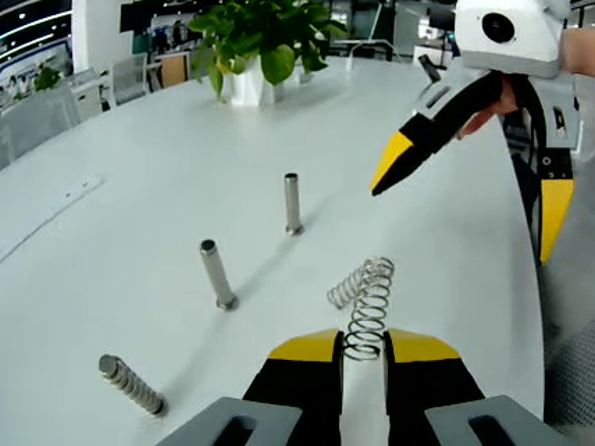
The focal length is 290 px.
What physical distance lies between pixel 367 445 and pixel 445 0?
6.365 metres

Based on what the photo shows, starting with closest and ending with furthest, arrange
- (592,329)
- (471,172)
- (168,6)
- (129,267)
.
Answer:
(592,329) < (129,267) < (471,172) < (168,6)

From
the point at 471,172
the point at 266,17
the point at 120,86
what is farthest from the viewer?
the point at 120,86

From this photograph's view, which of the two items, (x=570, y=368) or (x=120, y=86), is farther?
(x=120, y=86)

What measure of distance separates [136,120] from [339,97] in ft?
1.802

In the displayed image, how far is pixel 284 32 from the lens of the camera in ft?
1.687

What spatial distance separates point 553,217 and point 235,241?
0.261 meters

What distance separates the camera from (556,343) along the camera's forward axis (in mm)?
152

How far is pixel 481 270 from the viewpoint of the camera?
217 millimetres

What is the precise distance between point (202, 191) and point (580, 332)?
413mm

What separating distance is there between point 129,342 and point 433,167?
0.409m

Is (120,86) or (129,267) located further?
(120,86)

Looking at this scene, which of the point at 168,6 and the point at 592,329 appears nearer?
the point at 592,329

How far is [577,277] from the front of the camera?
160mm

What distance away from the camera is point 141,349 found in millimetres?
180

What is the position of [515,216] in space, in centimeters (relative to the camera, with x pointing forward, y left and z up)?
(27.4, -24.8, 0.5)

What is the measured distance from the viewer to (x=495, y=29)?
121 millimetres

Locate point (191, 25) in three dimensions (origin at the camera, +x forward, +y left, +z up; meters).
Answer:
(0.600, 0.301, 0.488)

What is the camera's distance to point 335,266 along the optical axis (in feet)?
0.788

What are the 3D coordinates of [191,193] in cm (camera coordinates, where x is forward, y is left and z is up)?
(34.9, 13.3, 3.4)

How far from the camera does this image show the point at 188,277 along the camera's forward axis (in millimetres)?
238

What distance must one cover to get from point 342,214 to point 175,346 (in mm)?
201

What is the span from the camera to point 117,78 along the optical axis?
231.2 cm
